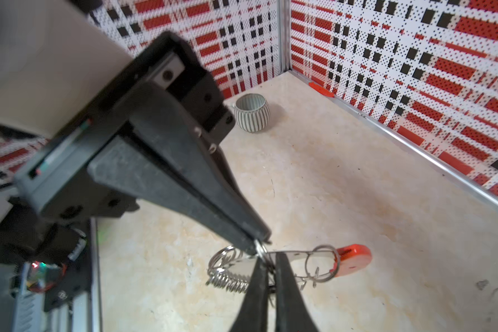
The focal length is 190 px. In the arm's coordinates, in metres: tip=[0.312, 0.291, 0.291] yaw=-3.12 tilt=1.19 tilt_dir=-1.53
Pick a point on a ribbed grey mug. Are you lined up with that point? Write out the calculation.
Ribbed grey mug: pixel (255, 116)
Where the gripper would land, going straight down: (268, 270)
Gap right in the picture ≈ -0.046 m
Gap up in the picture ≈ 0.397 m
Picture right, in the arm's axes = (cos(yaw), sin(yaw)) = (cos(-3.12), sin(-3.12)) = (-1.000, -0.022)
Picture up, in the arm's axes = (-sin(yaw), cos(yaw)) = (0.022, -1.000)
Move = gap right × picture right + gap up × picture up = -0.046 × (-1.000, -0.022) + 0.397 × (0.022, -1.000) = (0.055, -0.396) m
New position = tip + move = (0.312, 0.291) + (0.055, -0.396) = (0.367, -0.105) m
Length of the move = √(0.055² + (-0.396)²) = 0.400 m
Lined up (within 0.02 m)? 0.400 ≥ 0.02, so no
